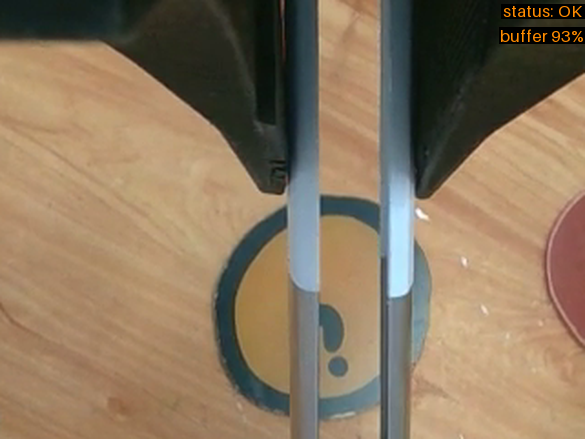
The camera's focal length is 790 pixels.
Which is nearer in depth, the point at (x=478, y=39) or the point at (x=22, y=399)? point at (x=478, y=39)
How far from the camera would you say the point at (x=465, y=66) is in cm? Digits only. 8.7
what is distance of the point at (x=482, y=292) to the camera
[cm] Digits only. 31.8
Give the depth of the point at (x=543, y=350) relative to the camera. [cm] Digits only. 31.6
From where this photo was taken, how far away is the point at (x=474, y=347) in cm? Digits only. 31.0
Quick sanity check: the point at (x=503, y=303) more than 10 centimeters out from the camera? Yes
